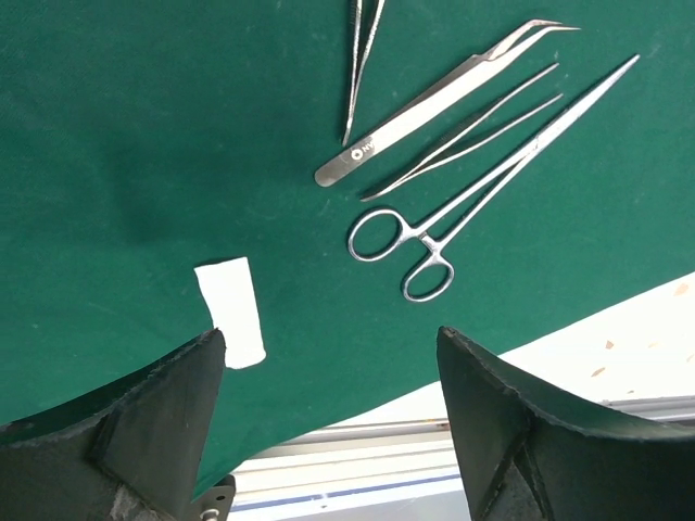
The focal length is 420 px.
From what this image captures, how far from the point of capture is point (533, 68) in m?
0.180

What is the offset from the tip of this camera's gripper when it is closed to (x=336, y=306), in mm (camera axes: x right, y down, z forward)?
(-2, -1, 81)

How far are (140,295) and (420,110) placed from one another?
5.74 inches

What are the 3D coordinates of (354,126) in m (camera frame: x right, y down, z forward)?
(0.000, -0.056, 0.172)

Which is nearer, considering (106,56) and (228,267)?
(106,56)

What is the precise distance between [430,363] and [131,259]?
196 millimetres

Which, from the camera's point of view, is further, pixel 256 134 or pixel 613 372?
pixel 613 372

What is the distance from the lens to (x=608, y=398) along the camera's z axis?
16.63 inches

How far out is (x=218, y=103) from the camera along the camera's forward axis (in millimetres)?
151

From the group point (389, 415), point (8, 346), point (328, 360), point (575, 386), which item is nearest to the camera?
point (8, 346)

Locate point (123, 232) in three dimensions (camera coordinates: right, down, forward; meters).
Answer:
(-0.093, -0.013, 0.169)

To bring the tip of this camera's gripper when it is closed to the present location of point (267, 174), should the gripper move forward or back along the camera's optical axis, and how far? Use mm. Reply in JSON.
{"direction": "forward", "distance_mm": 24}

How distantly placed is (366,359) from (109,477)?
198 millimetres

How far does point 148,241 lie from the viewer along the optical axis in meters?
0.174

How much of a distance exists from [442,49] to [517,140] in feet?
0.202

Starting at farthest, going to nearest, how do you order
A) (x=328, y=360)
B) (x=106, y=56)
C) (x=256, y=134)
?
(x=328, y=360) > (x=256, y=134) > (x=106, y=56)

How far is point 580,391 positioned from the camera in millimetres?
393

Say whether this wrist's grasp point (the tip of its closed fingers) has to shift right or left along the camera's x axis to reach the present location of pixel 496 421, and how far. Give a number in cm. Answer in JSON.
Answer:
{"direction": "right", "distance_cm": 3.9}

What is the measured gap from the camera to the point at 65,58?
13.0cm

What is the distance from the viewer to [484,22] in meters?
0.162

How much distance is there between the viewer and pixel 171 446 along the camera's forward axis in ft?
0.330

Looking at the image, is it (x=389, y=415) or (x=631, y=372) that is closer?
(x=389, y=415)

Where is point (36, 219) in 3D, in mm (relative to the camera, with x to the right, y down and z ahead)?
(-118, -16, 156)

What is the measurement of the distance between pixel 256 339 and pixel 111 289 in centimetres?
7.5

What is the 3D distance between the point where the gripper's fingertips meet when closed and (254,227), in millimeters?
65

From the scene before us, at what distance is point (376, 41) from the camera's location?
155 millimetres

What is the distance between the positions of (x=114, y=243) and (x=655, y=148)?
275 mm
